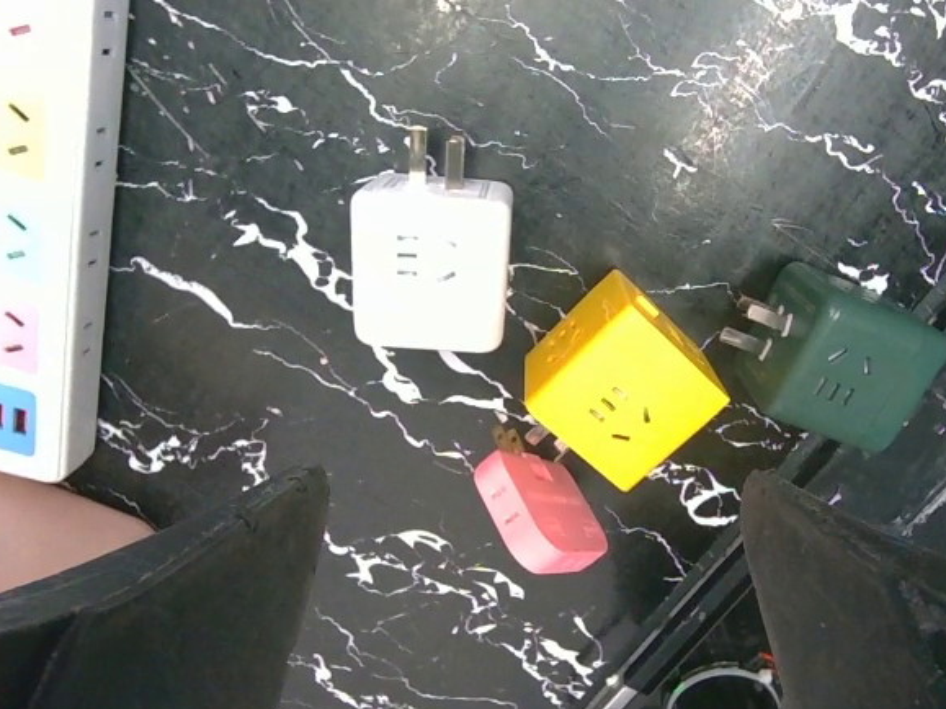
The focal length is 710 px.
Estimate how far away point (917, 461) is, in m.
0.363
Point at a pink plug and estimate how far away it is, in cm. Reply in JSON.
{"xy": [539, 507], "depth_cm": 30.3}
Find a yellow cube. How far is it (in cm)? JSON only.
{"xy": [621, 376], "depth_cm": 27.3}
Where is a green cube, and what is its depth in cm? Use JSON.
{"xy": [842, 352], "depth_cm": 27.3}
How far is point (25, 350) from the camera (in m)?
0.295
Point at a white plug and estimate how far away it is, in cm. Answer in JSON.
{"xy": [433, 262], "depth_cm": 25.5}
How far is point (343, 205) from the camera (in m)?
0.301
